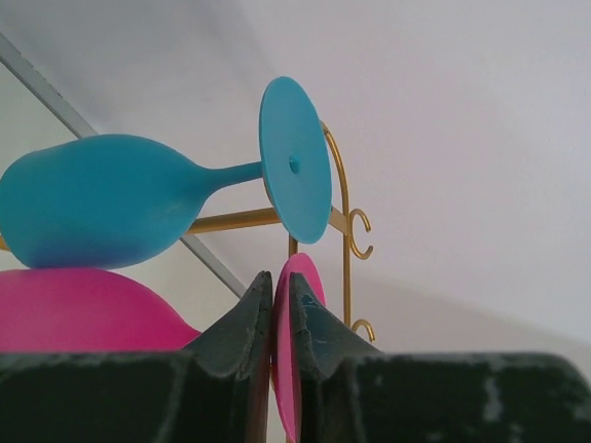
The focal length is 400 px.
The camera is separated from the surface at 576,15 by 29.6 cm.
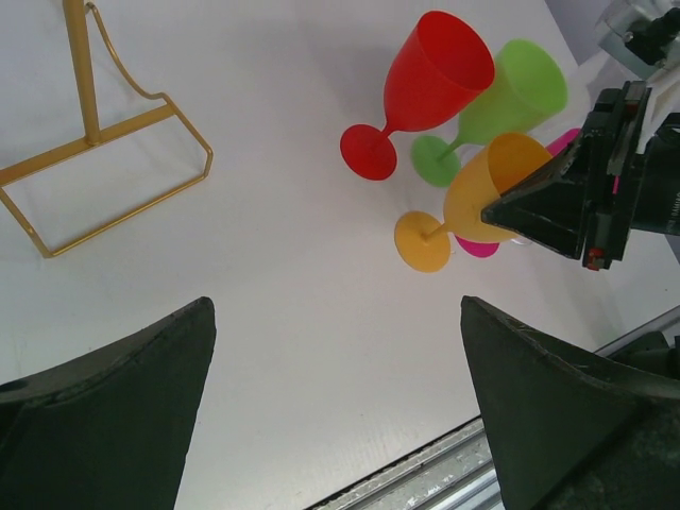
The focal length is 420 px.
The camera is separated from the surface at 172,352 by 11.1 cm.
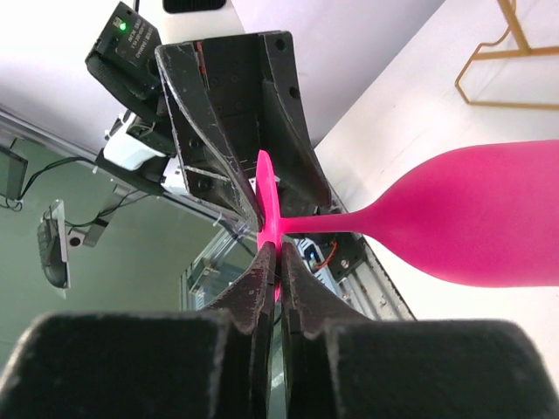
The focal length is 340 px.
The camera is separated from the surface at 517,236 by 13.8 cm.
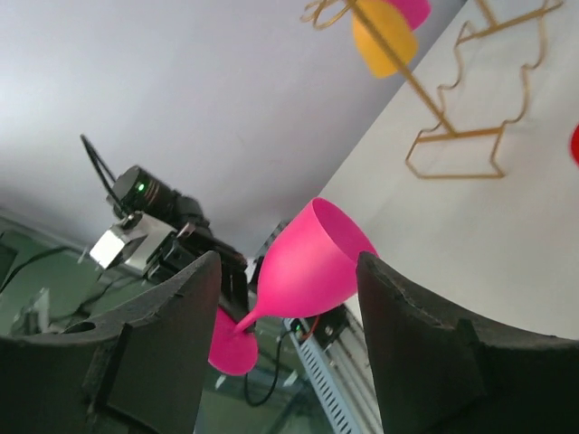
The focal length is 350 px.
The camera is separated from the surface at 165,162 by 79.4 cm.
